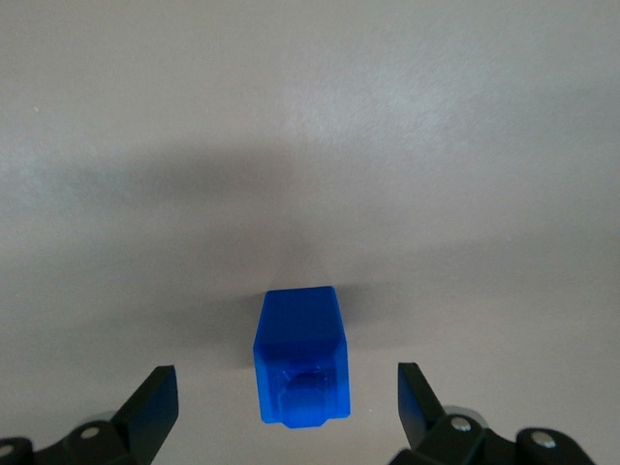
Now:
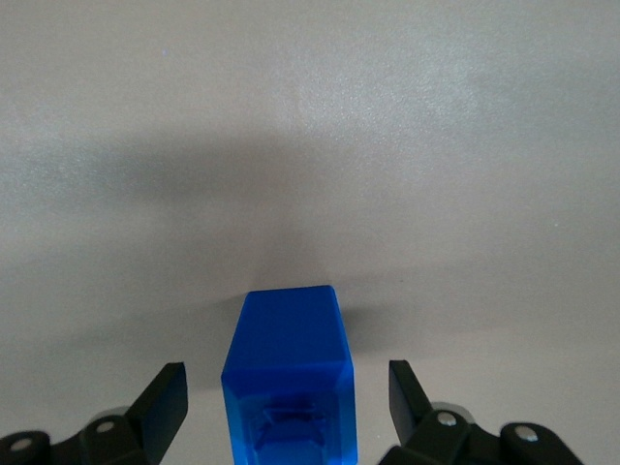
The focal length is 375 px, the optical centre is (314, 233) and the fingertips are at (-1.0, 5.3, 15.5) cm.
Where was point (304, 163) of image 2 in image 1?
[308, 171]
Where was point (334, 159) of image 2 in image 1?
[337, 166]
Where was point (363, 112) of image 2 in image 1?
[365, 126]
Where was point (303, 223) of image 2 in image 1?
[309, 227]
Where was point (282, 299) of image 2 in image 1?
[294, 295]
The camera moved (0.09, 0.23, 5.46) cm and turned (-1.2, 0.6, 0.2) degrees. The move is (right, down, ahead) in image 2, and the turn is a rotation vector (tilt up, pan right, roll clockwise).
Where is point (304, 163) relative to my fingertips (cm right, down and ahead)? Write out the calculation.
In image 1: (308, 171)
Lens distortion: small
Corrected for the turn = (308, 171) rotated by (1.2, -0.6, -0.2) degrees = (304, 163)
Disparity in x = 304 - 304 = 0 px, too small to triangulate
Estimated depth ≈ 18.0 cm
Right of the camera = (x - centre x) * depth / focal length = (304 - 314) * 18.0 / 375 = -0.5 cm
Down from the camera = (y - centre y) * depth / focal length = (163 - 233) * 18.0 / 375 = -3.4 cm
Offset = (right, down, depth) - fingertips = (-0.5, -3.4, 18.0) - (-1.0, 5.3, 15.5) = (0.5, -8.7, 2.5) cm
Is that point where the fingertips would close? no
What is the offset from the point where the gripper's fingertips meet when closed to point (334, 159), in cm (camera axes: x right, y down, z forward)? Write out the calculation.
In image 1: (337, 166)
Lens distortion: small
Corrected for the turn = (337, 166) rotated by (1.2, -0.6, -0.2) degrees = (333, 158)
Disparity in x = 333 - 334 = -1 px, too small to triangulate
Estimated depth ≈ 18.0 cm
Right of the camera = (x - centre x) * depth / focal length = (334 - 314) * 18.0 / 375 = 1.0 cm
Down from the camera = (y - centre y) * depth / focal length = (159 - 233) * 18.0 / 375 = -3.6 cm
Offset = (right, down, depth) - fingertips = (1.0, -3.6, 18.0) - (-1.0, 5.3, 15.5) = (2.0, -8.9, 2.5) cm
Is that point where the fingertips would close? no
